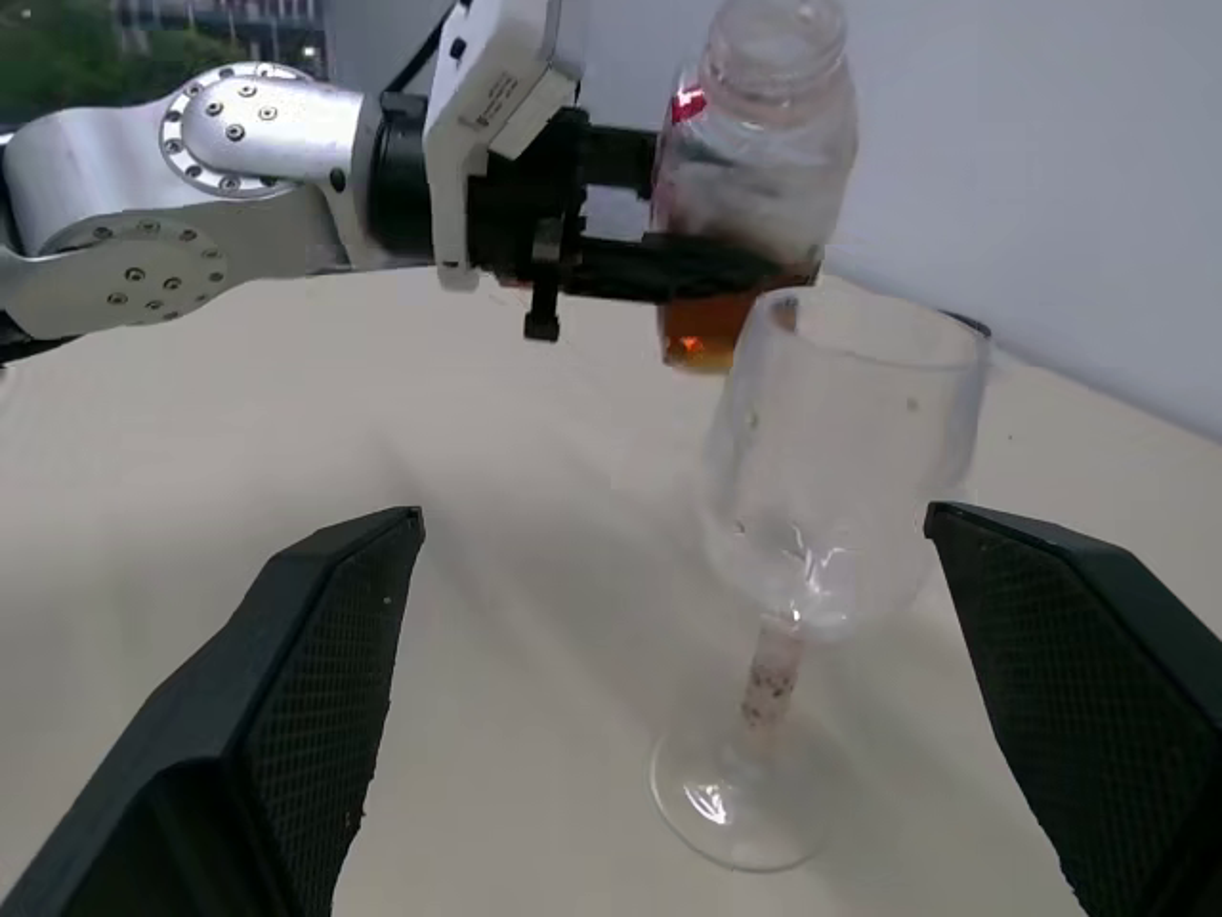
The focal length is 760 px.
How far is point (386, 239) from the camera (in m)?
0.275
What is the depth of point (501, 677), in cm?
30.4
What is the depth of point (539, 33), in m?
0.203
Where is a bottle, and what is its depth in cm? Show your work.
Position in the image: (749, 182)
Edge pixels: (655, 185), (844, 185)
Span in pixels = 844 - 655 = 189 px
True span: about 6.5 cm
Depth = focal length * true span / span in pixels = 760 * 6.5 / 189 = 26.1 cm
